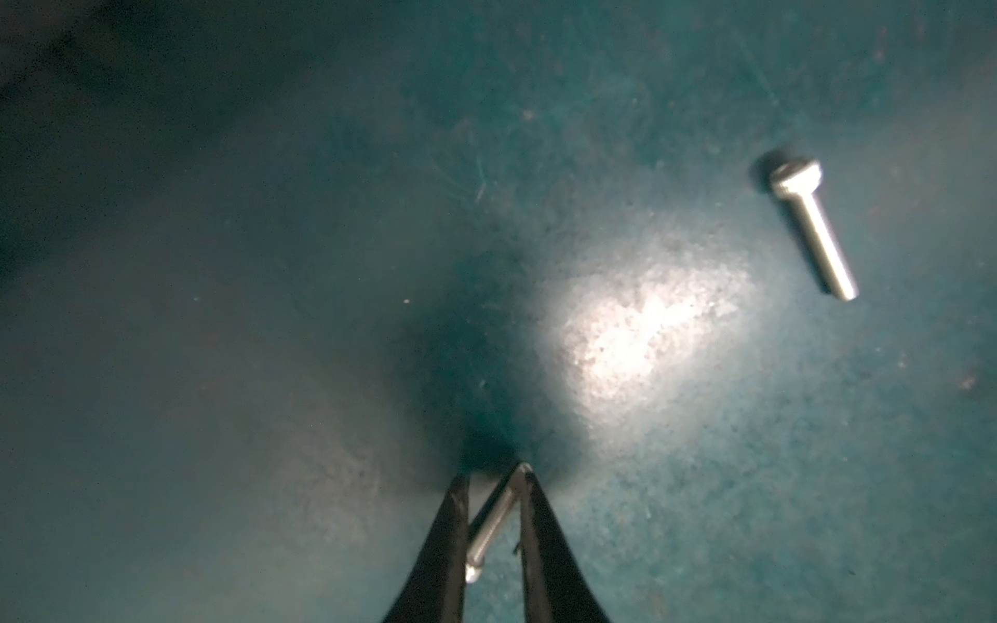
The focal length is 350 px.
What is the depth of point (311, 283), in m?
0.085
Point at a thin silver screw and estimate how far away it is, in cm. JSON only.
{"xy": [794, 180], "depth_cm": 7.9}
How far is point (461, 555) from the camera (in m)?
0.071
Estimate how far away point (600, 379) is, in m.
0.092
